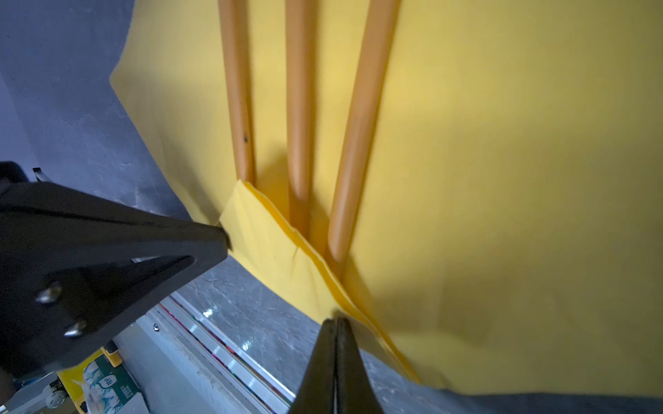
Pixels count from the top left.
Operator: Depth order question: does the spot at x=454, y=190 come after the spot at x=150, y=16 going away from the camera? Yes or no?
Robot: No
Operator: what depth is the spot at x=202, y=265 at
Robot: 12.3 centimetres
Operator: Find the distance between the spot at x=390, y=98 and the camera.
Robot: 6.4 centimetres
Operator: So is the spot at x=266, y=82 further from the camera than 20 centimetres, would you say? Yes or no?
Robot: No
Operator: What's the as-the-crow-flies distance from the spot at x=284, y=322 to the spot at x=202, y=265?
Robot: 5.3 centimetres
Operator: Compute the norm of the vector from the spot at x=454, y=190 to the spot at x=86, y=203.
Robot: 14.7 centimetres
